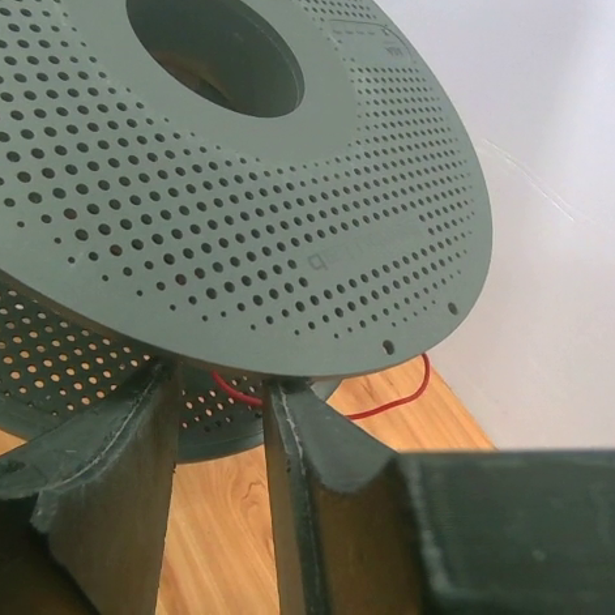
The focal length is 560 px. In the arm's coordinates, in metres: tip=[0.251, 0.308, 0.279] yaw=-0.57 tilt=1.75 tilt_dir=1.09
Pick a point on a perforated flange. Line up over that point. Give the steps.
Perforated flange: pixel (239, 217)
Where the gripper would land: (221, 366)
Gap right in the image ≈ -0.016 m (as if seen from straight overhead; perspective puts the point's pixel right of the landing spot)
Gap up in the image ≈ -0.003 m
Image right, in the arm's axes = (cos(yaw), sin(yaw)) = (cos(-0.57), sin(-0.57)) = (0.842, -0.540)
Image up, in the arm's axes = (-sin(yaw), cos(yaw)) = (0.540, 0.842)
Move = gap right × image right + gap up × image up = -0.016 × (0.842, -0.540) + (-0.003) × (0.540, 0.842) = (-0.015, 0.006) m
Goal = tip + move = (0.251, 0.308) + (-0.015, 0.006) = (0.236, 0.314) m
Distance to move = √((-0.015)² + 0.006²) = 0.016 m
Lined up to begin with (within 0.02 m)? 0.016 < 0.02, so yes
